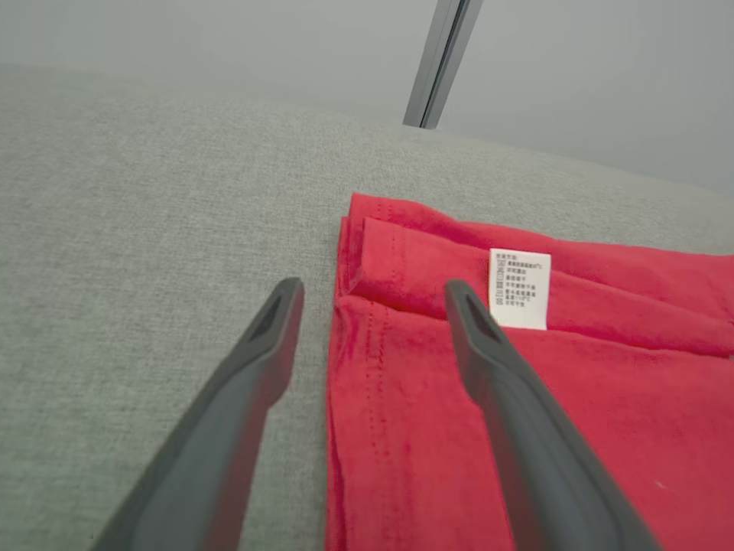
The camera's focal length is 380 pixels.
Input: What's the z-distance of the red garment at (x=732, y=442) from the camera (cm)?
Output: Maybe 14.1 centimeters.
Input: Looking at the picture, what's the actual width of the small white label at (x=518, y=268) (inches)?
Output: 1.0 inches or so.
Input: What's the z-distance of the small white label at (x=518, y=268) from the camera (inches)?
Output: 6.0 inches from the camera.
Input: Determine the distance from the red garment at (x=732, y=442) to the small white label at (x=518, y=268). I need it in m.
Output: roughly 0.108 meters
